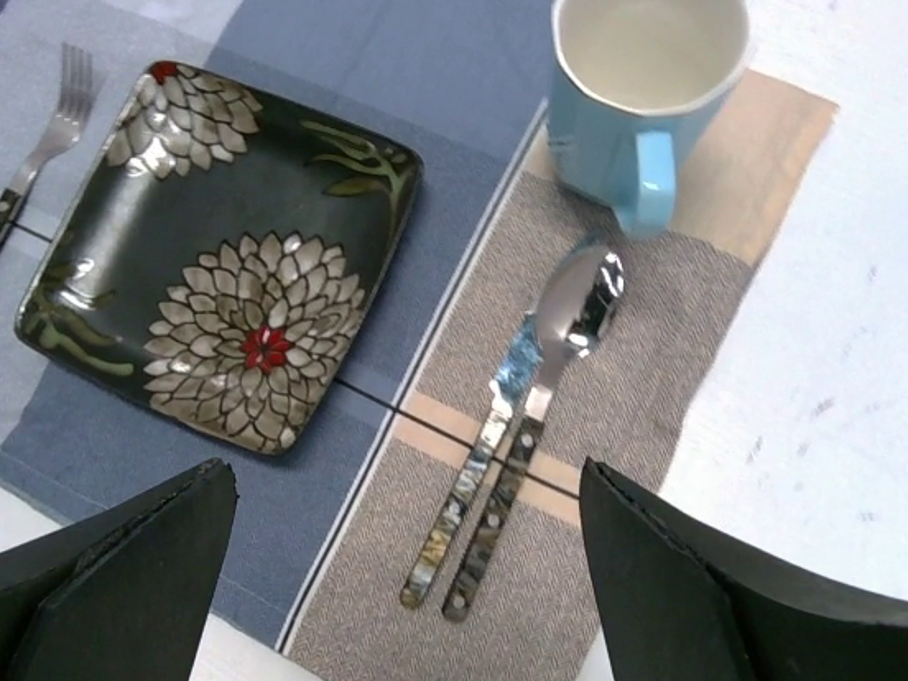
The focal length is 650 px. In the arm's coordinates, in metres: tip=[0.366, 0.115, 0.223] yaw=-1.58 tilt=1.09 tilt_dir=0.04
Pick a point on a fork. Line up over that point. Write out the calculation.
Fork: pixel (79, 89)
Going straight down, the gripper lands at: (461, 511)
Offset right in the picture ≈ -0.246 m
Offset up in the picture ≈ 0.269 m
Picture right, in the arm's axes = (cos(yaw), sin(yaw)) = (cos(-1.58), sin(-1.58)) = (-0.009, -1.000)
Picture up, in the arm's axes = (-sin(yaw), cos(yaw)) = (1.000, -0.009)
Move = offset right × picture right + offset up × picture up = -0.246 × (-0.009, -1.000) + 0.269 × (1.000, -0.009) = (0.271, 0.244) m
Target = tip + move = (0.366, 0.115) + (0.271, 0.244) = (0.637, 0.359) m
Length of the move = √(0.271² + 0.244²) = 0.365 m
Lined up already (within 0.02 m)? 0.365 ≥ 0.02, so no
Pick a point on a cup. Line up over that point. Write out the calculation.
Cup: pixel (647, 69)
Going straight down, the gripper lands at: (461, 511)
Offset right in the picture ≈ 0.086 m
Offset up in the picture ≈ 0.181 m
Picture right, in the arm's axes = (cos(yaw), sin(yaw)) = (cos(-1.58), sin(-1.58)) = (-0.009, -1.000)
Picture up, in the arm's axes = (-sin(yaw), cos(yaw)) = (1.000, -0.009)
Move = offset right × picture right + offset up × picture up = 0.086 × (-0.009, -1.000) + 0.181 × (1.000, -0.009) = (0.180, -0.088) m
Target = tip + move = (0.366, 0.115) + (0.180, -0.088) = (0.546, 0.027) m
Length of the move = √(0.180² + (-0.088)²) = 0.200 m
Lined up already (within 0.02 m)? 0.200 ≥ 0.02, so no
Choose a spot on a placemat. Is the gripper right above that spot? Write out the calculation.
Placemat: pixel (336, 514)
Going straight down, the gripper lands at: (461, 511)
Offset right in the picture ≈ -0.069 m
Offset up in the picture ≈ -0.002 m
Picture right, in the arm's axes = (cos(yaw), sin(yaw)) = (cos(-1.58), sin(-1.58)) = (-0.009, -1.000)
Picture up, in the arm's axes = (-sin(yaw), cos(yaw)) = (1.000, -0.009)
Move = offset right × picture right + offset up × picture up = -0.069 × (-0.009, -1.000) + (-0.002) × (1.000, -0.009) = (-0.001, 0.069) m
Target = tip + move = (0.366, 0.115) + (-0.001, 0.069) = (0.365, 0.184) m
Length of the move = √((-0.001)² + 0.069²) = 0.069 m
Lined up (within 0.02 m)? 0.069 ≥ 0.02, so no
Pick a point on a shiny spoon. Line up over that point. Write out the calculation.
Shiny spoon: pixel (584, 291)
Going straight down, the gripper lands at: (461, 511)
Offset right in the picture ≈ 0.069 m
Offset up in the picture ≈ 0.120 m
Picture right, in the arm's axes = (cos(yaw), sin(yaw)) = (cos(-1.58), sin(-1.58)) = (-0.009, -1.000)
Picture up, in the arm's axes = (-sin(yaw), cos(yaw)) = (1.000, -0.009)
Move = offset right × picture right + offset up × picture up = 0.069 × (-0.009, -1.000) + 0.120 × (1.000, -0.009) = (0.119, -0.070) m
Target = tip + move = (0.366, 0.115) + (0.119, -0.070) = (0.485, 0.045) m
Length of the move = √(0.119² + (-0.070)²) = 0.138 m
Lined up already (within 0.02 m)? 0.138 ≥ 0.02, so no
